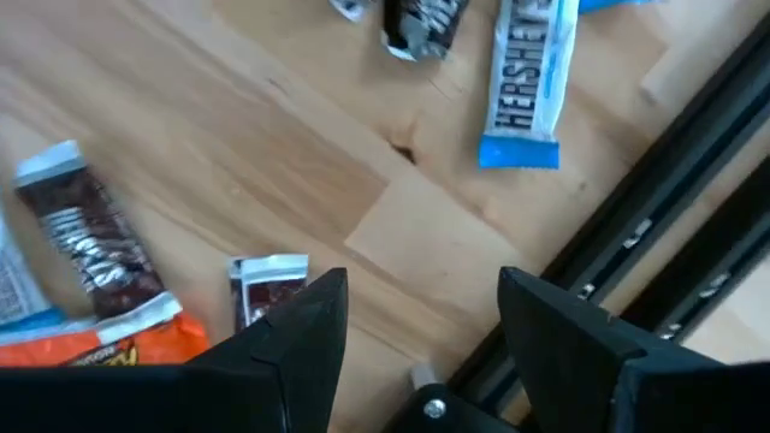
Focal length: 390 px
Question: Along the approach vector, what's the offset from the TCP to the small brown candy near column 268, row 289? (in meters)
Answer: 0.05 meters

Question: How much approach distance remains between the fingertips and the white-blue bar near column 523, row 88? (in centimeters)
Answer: 7 centimeters

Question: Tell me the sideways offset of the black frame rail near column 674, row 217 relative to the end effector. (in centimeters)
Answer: 11 centimeters right

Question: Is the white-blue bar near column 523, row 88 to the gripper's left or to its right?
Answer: right

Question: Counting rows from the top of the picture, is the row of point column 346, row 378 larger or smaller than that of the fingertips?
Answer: larger

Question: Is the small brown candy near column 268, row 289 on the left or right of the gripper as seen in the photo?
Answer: left

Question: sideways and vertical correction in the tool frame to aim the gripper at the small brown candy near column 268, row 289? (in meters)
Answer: 0.06 meters left / 0.03 meters down

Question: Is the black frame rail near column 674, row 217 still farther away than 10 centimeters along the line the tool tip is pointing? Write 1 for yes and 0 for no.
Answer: 0

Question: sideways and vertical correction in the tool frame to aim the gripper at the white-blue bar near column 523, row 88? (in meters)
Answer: 0.04 meters right / 0.05 meters up

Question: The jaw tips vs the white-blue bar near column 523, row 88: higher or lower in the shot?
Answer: lower

